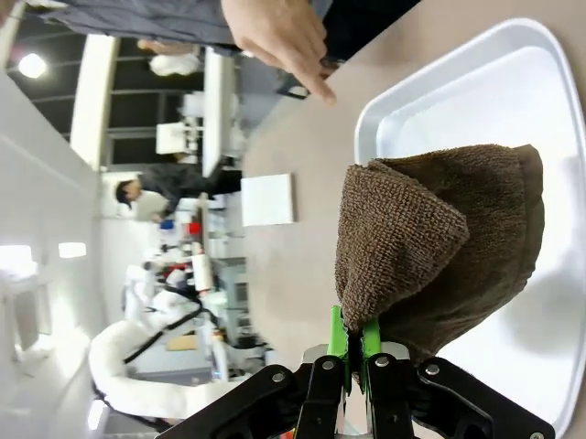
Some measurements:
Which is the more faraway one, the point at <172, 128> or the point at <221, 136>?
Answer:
That's the point at <172, 128>.
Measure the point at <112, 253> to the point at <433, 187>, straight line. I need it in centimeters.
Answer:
Straight line: 550cm.
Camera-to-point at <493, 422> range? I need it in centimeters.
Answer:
Somewhere near 6cm.
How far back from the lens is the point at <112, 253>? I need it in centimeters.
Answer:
Roughly 480cm.
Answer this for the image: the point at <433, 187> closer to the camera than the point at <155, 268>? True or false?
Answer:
True.
